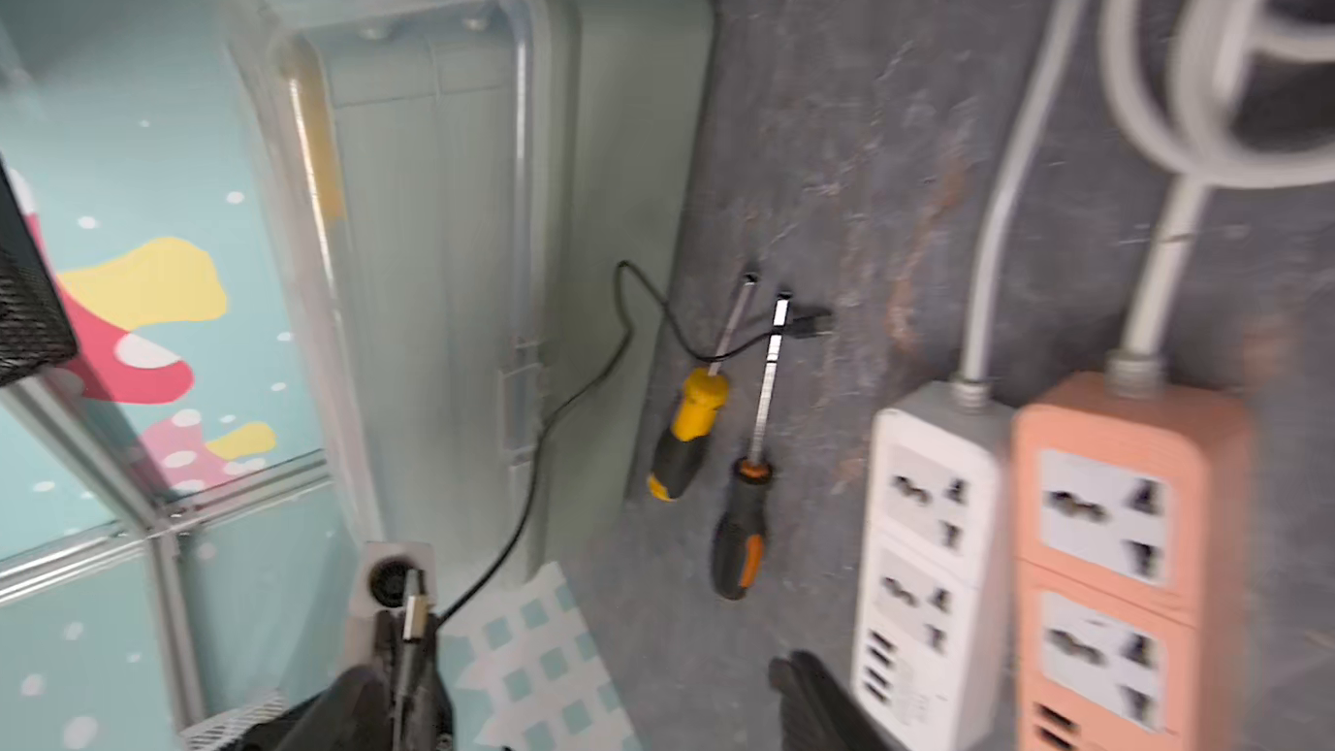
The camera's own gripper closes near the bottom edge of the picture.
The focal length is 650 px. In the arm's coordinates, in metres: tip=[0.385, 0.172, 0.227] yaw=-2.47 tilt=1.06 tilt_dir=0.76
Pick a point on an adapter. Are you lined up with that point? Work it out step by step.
Adapter: pixel (1130, 474)
Where the gripper would land, going straight down: (1243, 340)
Error right in the image ~ -0.002 m
Error up in the image ~ -0.036 m
Image right, in the arm's axes = (cos(yaw), sin(yaw)) = (cos(-2.47), sin(-2.47)) = (-0.783, -0.622)
Image up, in the arm's axes = (-sin(yaw), cos(yaw)) = (0.622, -0.783)
Move = error right * image right + error up * image up = -0.002 * (-0.783, -0.622) + (-0.036) * (0.622, -0.783) = (-0.021, 0.029) m
Goal = tip + move = (0.385, 0.172) + (-0.021, 0.029) = (0.364, 0.201) m
Distance to move = sqrt((-0.021)**2 + 0.029**2) = 0.036 m
Lined up (within 0.02 m)? 0.036 >= 0.02, so no
